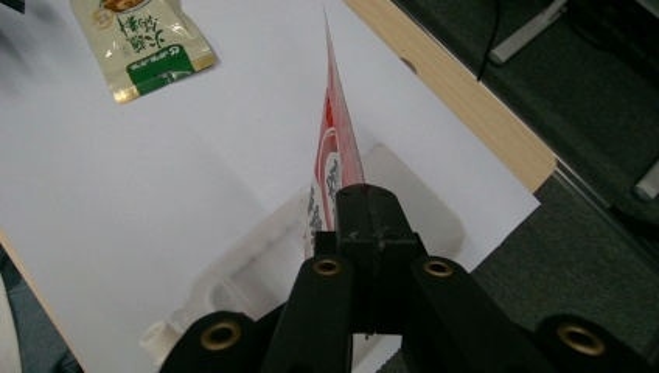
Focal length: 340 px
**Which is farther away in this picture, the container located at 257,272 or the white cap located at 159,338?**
The container is further.

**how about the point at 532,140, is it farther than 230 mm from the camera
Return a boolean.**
true

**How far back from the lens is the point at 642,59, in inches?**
About 58.2 in from the camera.

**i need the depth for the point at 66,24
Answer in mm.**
436 mm.

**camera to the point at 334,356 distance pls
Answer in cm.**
Roughly 4.9 cm.

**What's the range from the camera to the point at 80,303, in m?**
It's roughly 0.334 m from the lens.

